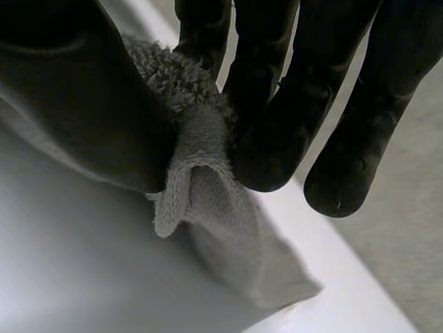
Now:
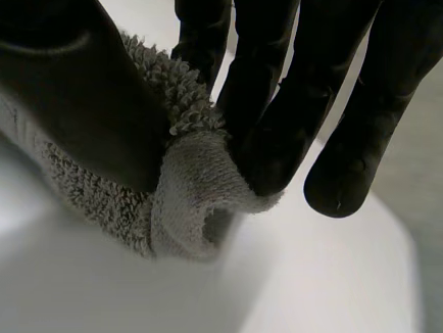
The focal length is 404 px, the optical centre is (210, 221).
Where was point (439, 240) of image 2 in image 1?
out of view
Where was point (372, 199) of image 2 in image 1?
out of view
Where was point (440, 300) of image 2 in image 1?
out of view
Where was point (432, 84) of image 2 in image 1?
out of view
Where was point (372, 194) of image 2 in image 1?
out of view
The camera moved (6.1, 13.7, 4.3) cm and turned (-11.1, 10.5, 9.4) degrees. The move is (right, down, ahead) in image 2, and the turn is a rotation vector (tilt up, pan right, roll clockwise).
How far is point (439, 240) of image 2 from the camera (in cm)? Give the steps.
Match in image 1: out of view, so can't triangulate
Depth by eye ≈ 54.0 cm
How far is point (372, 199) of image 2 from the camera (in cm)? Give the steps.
Match in image 1: out of view, so can't triangulate
Depth by eye ≈ 52.6 cm
